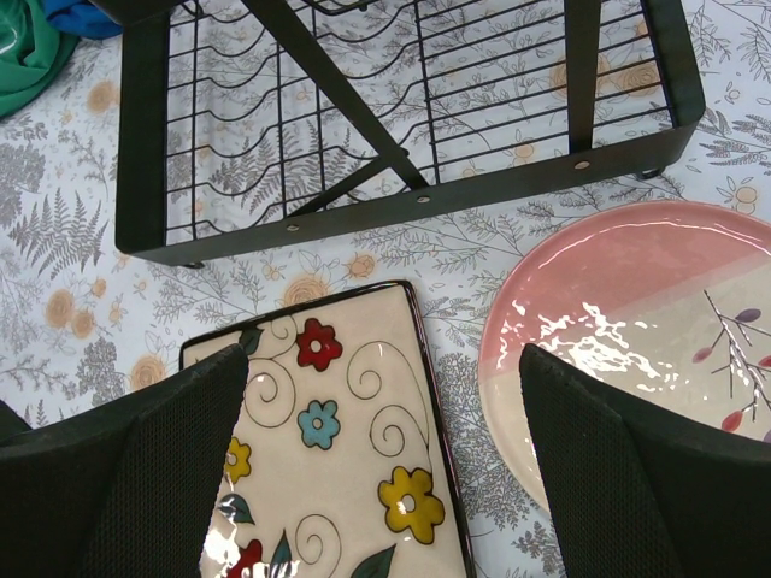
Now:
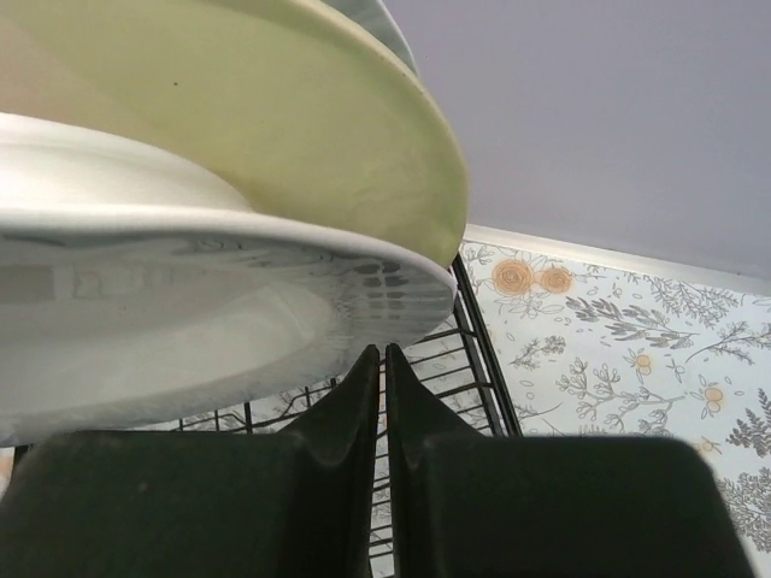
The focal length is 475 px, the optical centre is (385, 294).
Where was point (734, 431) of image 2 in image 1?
out of view
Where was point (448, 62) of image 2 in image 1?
out of view
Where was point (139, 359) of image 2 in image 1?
out of view
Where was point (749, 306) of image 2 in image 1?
out of view
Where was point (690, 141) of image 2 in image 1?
out of view
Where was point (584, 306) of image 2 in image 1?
out of view
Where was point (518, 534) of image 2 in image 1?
on the gripper
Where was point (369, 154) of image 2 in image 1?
out of view
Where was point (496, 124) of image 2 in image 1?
out of view
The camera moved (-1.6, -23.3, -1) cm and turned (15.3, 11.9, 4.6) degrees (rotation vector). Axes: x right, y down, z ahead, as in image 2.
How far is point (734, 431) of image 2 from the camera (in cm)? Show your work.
Same point in image 1: out of view, so can't triangulate
Estimated depth: about 37.5 cm
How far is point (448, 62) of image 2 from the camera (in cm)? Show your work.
Same point in image 1: out of view, so can't triangulate
Estimated depth: about 34.9 cm
